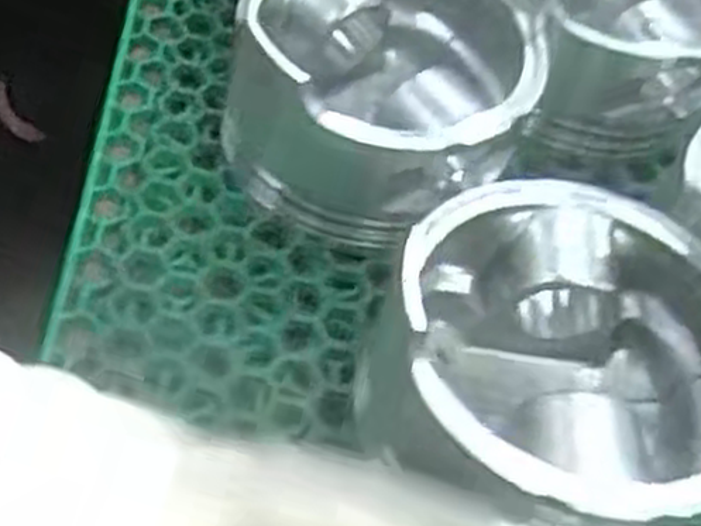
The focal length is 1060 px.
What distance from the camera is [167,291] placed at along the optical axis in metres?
0.267

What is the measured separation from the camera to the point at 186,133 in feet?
0.975

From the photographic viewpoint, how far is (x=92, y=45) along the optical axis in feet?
2.275

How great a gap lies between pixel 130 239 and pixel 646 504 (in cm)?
13.7

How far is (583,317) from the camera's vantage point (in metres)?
0.261

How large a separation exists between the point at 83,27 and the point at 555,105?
1.505 ft

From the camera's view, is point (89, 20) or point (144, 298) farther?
point (89, 20)

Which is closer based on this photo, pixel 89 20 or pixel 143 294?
pixel 143 294

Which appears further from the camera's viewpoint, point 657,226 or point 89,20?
point 89,20

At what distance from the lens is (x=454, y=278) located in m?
0.260

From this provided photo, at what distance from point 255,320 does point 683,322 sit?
3.92 inches

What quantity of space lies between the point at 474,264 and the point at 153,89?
0.113m

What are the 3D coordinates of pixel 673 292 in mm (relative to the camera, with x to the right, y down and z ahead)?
(72, 6, 258)

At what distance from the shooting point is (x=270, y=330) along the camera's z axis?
0.267 meters

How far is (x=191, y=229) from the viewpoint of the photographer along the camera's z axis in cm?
28.0

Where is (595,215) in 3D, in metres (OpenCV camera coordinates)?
(0.053, -0.011, 0.246)

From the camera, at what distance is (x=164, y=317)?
0.263 meters

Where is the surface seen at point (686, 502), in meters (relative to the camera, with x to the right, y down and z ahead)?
(0.060, 0.044, 0.212)

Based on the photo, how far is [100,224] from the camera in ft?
0.904

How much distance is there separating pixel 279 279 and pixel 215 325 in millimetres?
22
